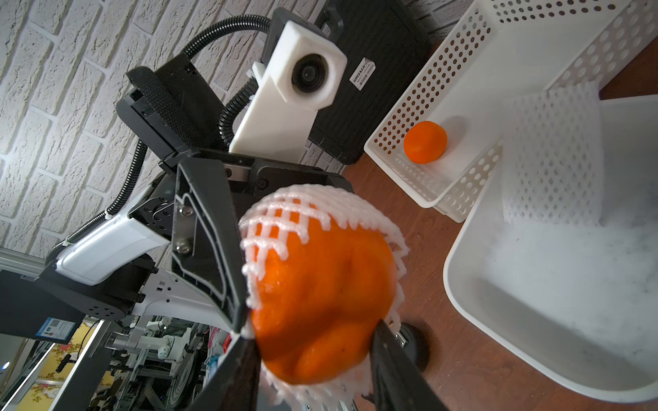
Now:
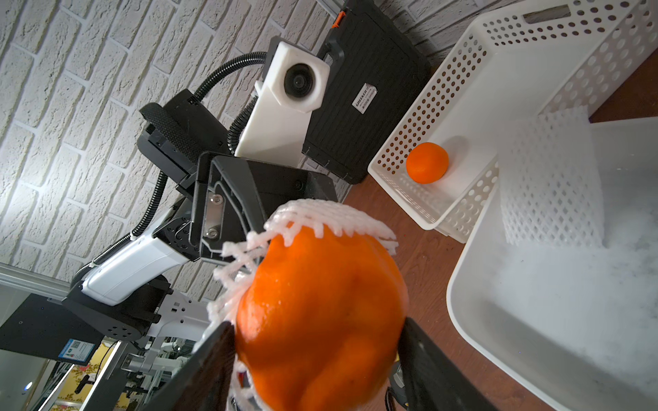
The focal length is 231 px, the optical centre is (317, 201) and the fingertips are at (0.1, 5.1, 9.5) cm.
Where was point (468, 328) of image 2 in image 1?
[464, 304]
